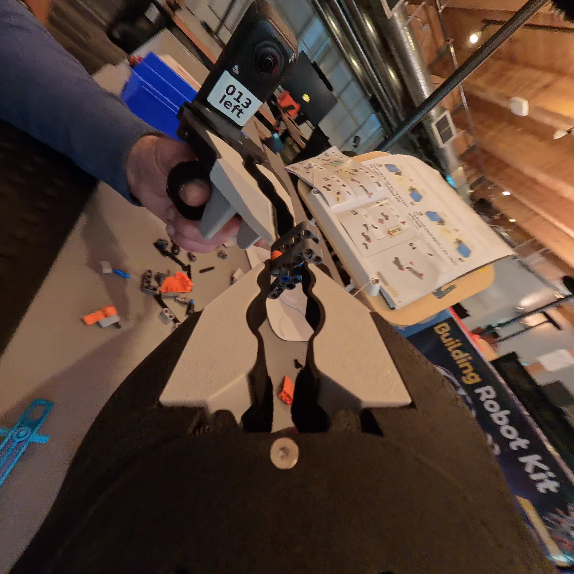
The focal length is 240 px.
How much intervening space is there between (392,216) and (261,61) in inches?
12.36

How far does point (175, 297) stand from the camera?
304mm

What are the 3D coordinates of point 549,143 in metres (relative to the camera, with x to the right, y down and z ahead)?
(3.990, -2.185, 3.663)

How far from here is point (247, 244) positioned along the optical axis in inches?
8.07

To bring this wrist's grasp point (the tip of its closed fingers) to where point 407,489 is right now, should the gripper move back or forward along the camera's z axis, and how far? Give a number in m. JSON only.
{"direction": "back", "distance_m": 0.108}

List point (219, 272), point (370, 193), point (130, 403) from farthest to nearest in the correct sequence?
1. point (370, 193)
2. point (219, 272)
3. point (130, 403)

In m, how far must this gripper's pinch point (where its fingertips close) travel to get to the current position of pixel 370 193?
0.35

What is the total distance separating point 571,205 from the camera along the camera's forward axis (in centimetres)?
387.2

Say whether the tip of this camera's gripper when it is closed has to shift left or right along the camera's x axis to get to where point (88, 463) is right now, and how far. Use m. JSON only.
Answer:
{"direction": "left", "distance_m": 0.042}

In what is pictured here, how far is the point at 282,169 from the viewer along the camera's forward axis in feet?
4.24

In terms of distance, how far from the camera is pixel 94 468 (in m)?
0.05

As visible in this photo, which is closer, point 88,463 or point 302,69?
point 88,463

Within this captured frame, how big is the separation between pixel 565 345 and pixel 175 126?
630.0cm

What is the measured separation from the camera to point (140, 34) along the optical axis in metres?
1.53

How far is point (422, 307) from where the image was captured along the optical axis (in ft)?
1.19

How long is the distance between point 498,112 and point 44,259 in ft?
20.32

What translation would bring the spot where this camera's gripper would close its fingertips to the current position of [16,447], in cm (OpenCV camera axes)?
(-16.7, 11.3, -0.5)

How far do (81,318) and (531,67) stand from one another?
5.48 meters

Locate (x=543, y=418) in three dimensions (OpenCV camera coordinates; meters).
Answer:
(0.991, 0.509, 0.930)

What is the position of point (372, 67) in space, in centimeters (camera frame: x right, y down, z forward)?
(170.6, -440.4, 483.0)

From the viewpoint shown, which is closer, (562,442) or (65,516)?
(65,516)

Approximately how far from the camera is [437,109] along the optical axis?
4471mm

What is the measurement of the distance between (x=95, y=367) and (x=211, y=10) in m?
6.66

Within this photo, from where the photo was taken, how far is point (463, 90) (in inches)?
164.86

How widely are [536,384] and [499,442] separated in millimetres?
1061

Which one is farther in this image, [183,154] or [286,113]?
[286,113]

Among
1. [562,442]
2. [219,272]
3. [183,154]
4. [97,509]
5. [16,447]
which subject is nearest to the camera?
[97,509]
